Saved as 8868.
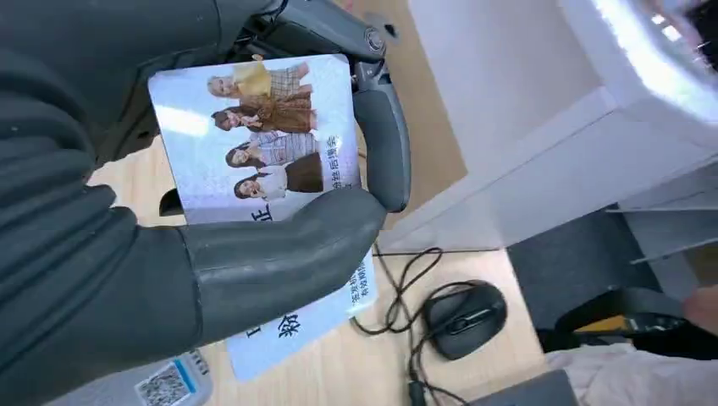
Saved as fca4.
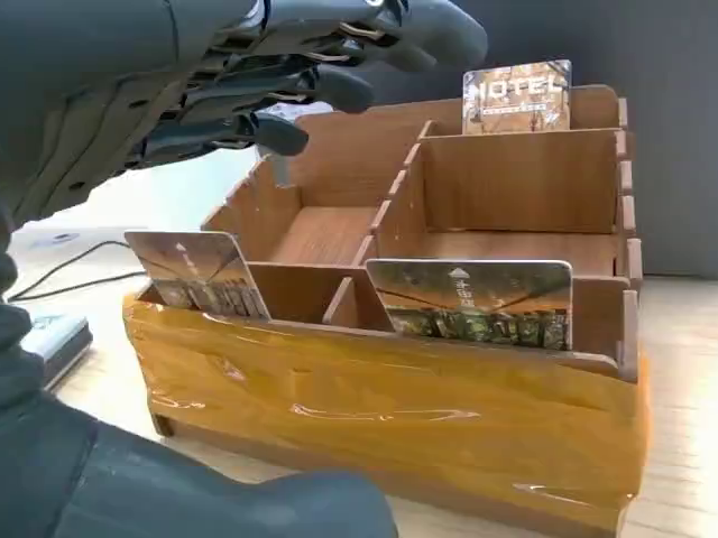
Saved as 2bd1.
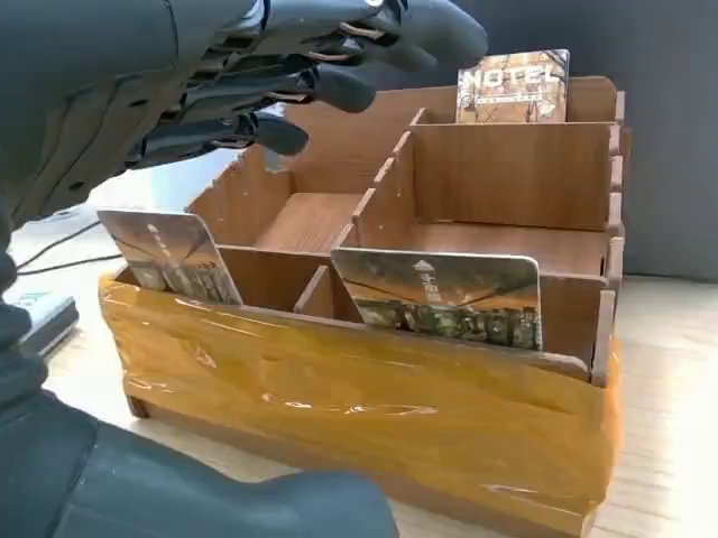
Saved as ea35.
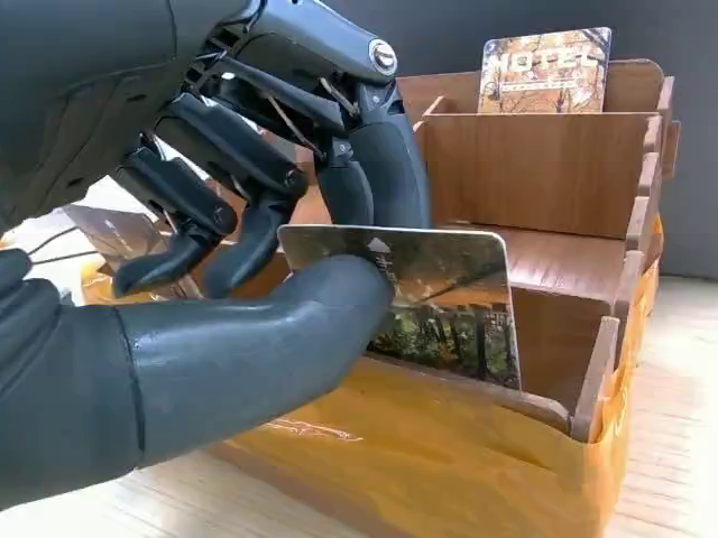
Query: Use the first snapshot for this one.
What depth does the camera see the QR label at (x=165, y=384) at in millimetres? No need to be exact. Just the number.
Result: 214
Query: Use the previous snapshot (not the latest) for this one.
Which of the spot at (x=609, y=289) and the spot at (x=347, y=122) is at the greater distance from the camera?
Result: spot at (x=347, y=122)
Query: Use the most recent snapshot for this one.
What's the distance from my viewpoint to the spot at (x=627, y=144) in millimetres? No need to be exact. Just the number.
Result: 173
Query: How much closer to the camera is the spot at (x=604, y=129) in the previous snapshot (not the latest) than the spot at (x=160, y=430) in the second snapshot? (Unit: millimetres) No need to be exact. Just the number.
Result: 30
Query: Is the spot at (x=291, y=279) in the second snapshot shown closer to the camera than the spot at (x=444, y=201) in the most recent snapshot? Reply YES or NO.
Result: YES
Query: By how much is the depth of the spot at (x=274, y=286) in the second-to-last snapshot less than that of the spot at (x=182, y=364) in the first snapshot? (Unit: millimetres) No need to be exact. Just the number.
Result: 41
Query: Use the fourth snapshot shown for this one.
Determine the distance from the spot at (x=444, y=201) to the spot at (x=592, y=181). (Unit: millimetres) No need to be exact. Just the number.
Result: 62
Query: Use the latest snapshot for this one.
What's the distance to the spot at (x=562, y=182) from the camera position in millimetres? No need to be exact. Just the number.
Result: 191
